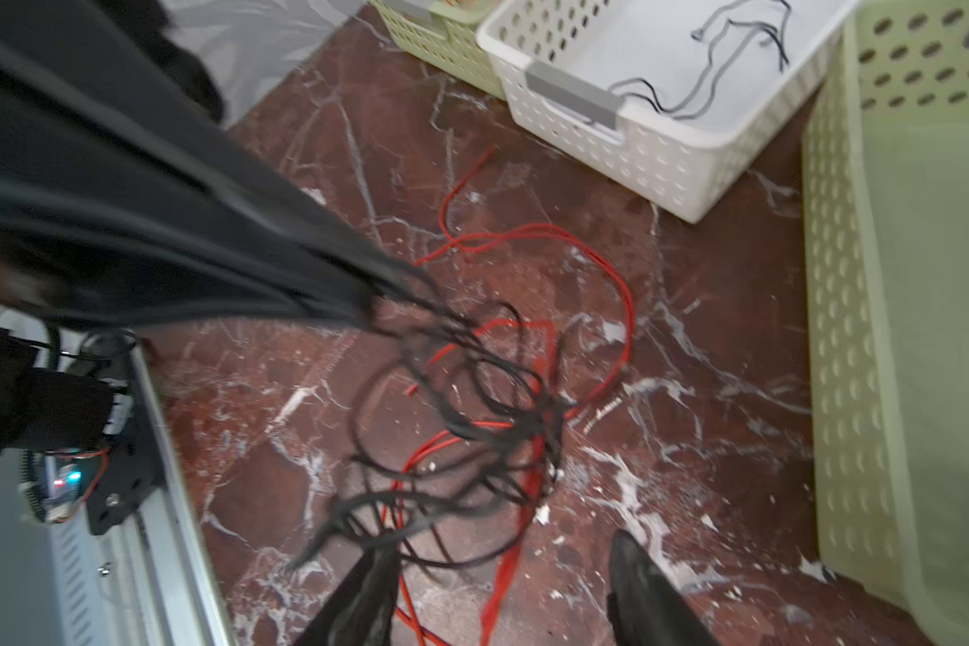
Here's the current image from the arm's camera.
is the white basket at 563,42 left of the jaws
No.

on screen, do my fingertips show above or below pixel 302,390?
Below.

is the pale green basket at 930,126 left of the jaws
No.

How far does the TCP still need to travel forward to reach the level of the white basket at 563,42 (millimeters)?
368

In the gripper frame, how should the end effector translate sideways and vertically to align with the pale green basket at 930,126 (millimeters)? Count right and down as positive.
[288, -87]

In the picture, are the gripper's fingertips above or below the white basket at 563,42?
Below.

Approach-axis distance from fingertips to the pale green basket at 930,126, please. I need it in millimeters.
215

